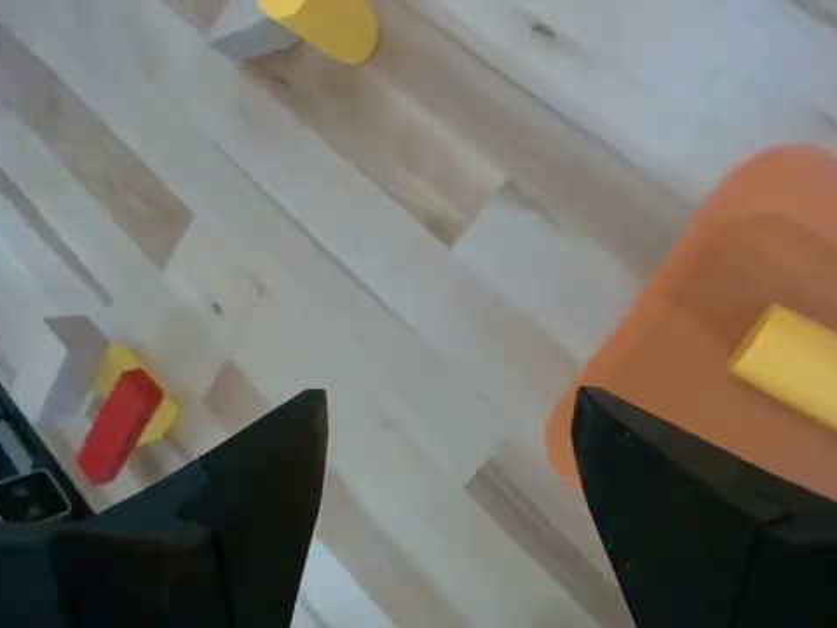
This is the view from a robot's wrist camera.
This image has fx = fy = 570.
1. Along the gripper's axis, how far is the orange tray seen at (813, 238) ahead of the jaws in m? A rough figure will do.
I'd say 0.12 m.
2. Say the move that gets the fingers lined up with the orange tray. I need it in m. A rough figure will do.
You'd go 0.15 m to the right and 0.01 m up.
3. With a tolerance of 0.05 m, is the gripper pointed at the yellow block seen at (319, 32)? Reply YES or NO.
NO
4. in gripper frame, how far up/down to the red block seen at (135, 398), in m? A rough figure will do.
The up/down offset of the red block seen at (135, 398) from the tool axis, in the gripper frame, is 0.10 m down.
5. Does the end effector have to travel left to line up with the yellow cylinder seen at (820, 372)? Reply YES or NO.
NO
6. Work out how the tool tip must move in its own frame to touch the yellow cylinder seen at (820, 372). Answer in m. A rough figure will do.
Using the gripper's own axes, the move from the fingertips to the yellow cylinder seen at (820, 372) is 0.14 m to the right, 0.03 m down and 0.08 m forward.
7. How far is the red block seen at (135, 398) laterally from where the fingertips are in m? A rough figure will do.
Maybe 0.16 m to the left.
